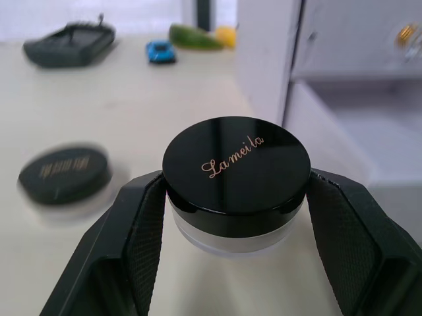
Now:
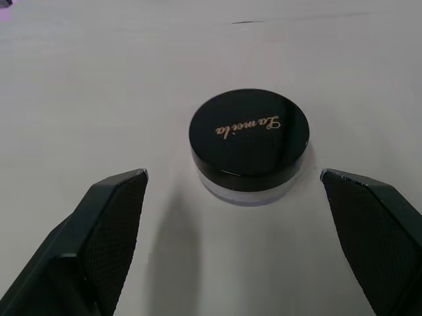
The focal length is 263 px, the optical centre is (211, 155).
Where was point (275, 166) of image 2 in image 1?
[75, 190]
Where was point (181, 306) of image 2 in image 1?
out of view
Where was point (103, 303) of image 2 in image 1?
on the gripper
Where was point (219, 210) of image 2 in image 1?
[41, 231]
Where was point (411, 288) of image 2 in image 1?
on the gripper
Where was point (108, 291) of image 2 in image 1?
on the gripper
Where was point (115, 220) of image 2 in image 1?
on the gripper
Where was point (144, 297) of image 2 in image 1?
out of view
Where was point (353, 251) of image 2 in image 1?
on the gripper
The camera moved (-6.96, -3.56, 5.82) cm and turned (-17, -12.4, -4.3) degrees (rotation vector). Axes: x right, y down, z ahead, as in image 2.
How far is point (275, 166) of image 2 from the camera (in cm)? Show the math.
Match in image 1: (75, 190)
Lens distortion: small
Corrected for the turn = (75, 190) rotated by (17, 12.4, 4.3) degrees = (141, 104)
Disparity in x = 141 - 275 = -134 px
Pixels from centre = 141 - 211 = -70 px
Depth = (focal length * move right - pixels from centre * move ahead) / disparity = (263 * (-6.96) - (-70) * 5.82) / (-134) = (-1830.48 - (-407.4)) / (-134) = -1423.08 / (-134) = 10.6 cm
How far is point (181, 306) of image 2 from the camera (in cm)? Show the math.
Match in image 1: out of view, so can't triangulate
Estimated depth: about 9.6 cm
